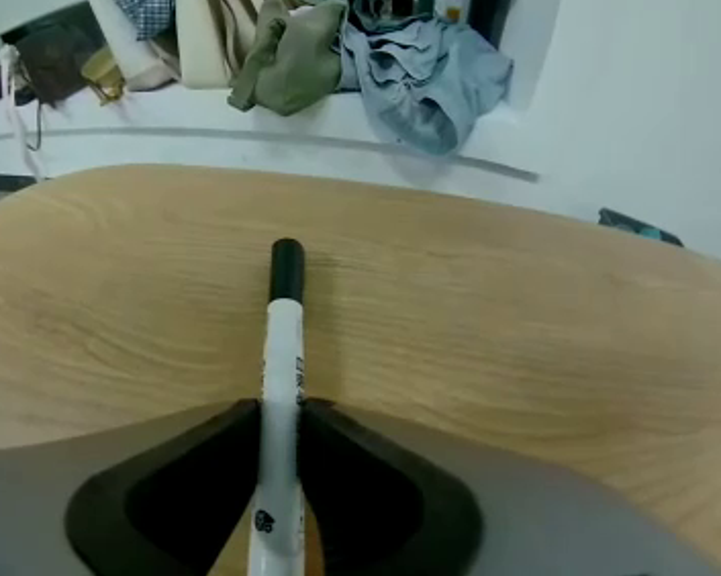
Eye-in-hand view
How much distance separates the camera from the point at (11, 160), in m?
0.617 m
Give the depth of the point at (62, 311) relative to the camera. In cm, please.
12.0 cm
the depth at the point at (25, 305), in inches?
4.5 in
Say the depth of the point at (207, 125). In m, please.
0.574 m
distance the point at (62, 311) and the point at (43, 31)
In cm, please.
94.2 cm
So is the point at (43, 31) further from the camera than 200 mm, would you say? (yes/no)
Yes
